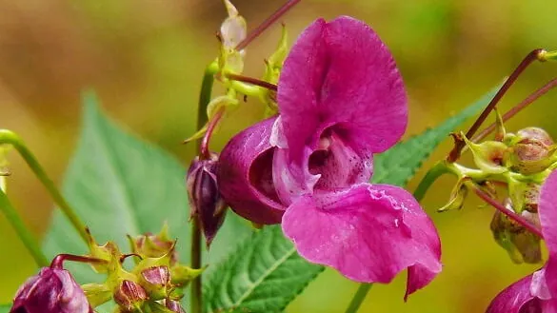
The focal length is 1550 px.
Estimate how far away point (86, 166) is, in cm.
33.2
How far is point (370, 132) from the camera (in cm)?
22.1
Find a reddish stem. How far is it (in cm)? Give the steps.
Location: (494, 102)
Edge pixels: (447, 161), (537, 48)
Apparent size = √((537 - 447)² + (161 - 48)²) = 144 px
True size ≈ 2.0 cm
Distance from the camera = focal length × true size / apparent size = 1550 × 2.0 / 144 = 21.5 cm
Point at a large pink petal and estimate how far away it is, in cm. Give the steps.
Location: (367, 233)
Edge pixels: (283, 216), (439, 250)
Apparent size = √((439 - 283)² + (250 - 216)²) = 160 px
True size ≈ 2.1 cm
Distance from the camera = focal length × true size / apparent size = 1550 × 2.1 / 160 = 20.3 cm
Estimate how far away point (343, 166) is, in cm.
22.3
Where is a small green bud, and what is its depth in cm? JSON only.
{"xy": [517, 237], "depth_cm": 22.6}
